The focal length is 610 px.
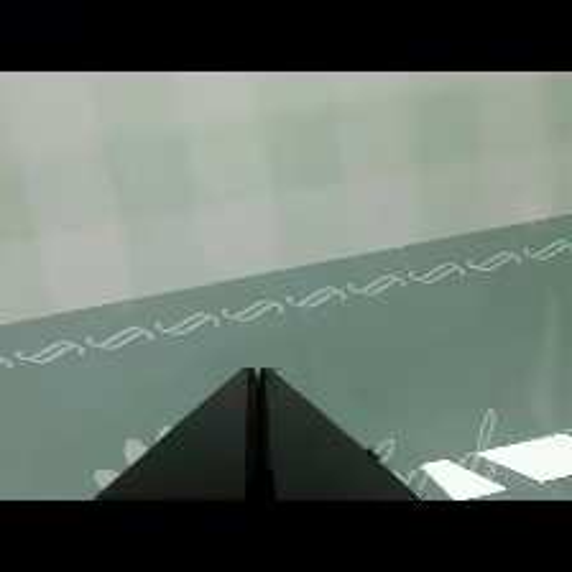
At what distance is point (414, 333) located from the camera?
1.136 ft

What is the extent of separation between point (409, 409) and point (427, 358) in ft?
0.103

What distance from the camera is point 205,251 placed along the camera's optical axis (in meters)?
0.314

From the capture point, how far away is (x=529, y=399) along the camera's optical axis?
1.211ft

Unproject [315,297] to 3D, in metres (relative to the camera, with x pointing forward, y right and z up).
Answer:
(0.331, 0.026, -0.001)

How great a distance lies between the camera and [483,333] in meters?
0.355

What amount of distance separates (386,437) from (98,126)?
230 millimetres

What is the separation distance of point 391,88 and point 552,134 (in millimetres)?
99

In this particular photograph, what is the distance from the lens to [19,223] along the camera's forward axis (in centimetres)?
29.4

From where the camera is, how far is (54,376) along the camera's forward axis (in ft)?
1.016

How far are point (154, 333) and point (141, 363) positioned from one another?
0.017 meters

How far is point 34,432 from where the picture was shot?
0.313 m

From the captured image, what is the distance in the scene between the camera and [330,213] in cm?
32.4

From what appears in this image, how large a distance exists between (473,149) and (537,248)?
0.071 meters

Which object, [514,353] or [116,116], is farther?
[514,353]

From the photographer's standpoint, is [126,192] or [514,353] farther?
[514,353]

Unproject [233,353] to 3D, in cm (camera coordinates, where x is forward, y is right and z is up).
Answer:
(32.7, -1.7, -3.1)

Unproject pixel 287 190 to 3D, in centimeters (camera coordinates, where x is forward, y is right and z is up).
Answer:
(31.7, 1.1, 5.5)

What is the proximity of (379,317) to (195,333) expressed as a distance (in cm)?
10.2

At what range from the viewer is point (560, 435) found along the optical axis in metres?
0.378
